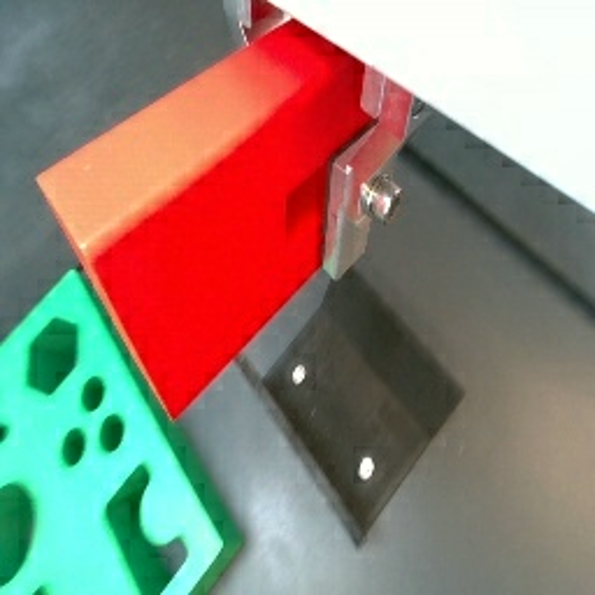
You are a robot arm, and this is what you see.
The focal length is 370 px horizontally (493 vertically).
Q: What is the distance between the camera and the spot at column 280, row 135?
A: 10.1 cm
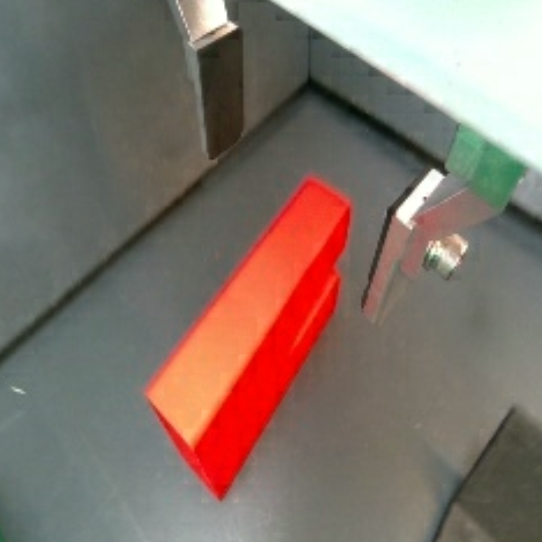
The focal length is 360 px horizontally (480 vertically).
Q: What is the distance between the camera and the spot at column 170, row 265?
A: 22.9 cm
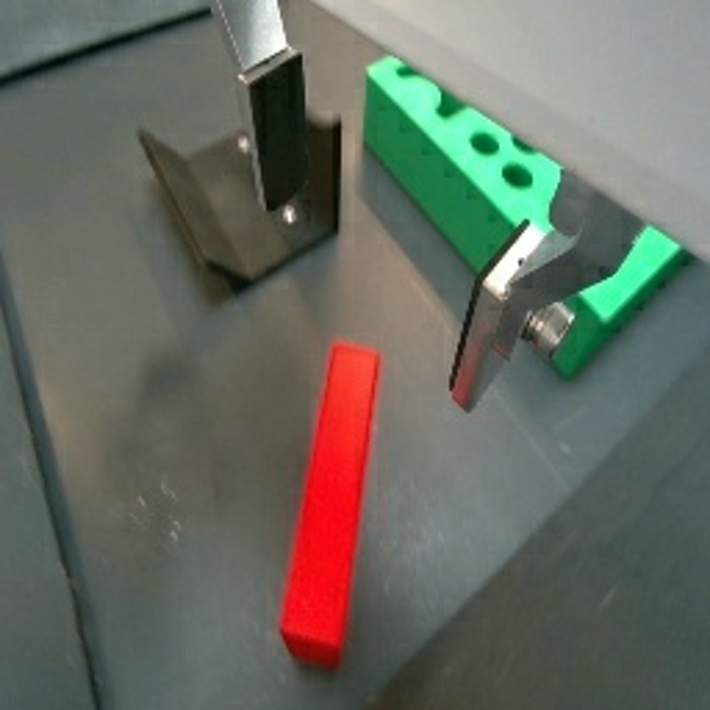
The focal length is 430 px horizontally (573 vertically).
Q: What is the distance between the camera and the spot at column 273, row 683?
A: 20.7 cm
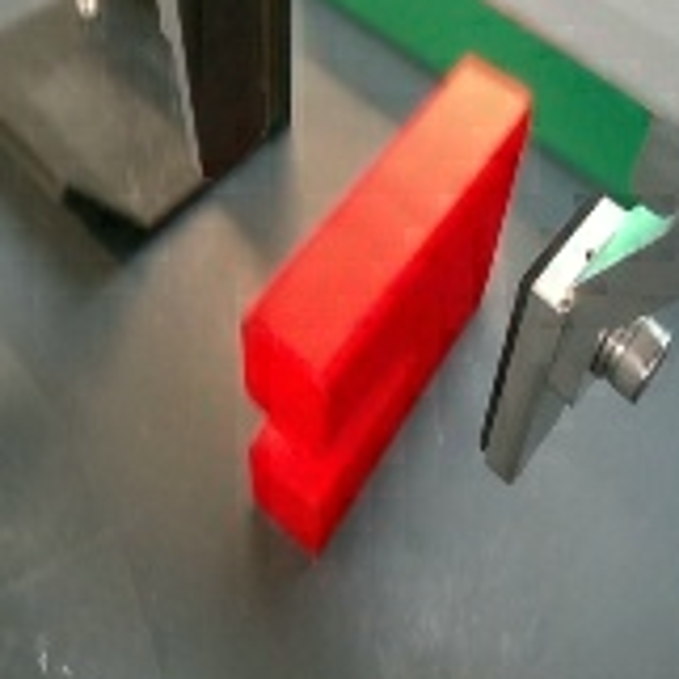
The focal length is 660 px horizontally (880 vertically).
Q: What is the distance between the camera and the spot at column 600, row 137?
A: 26.6 cm
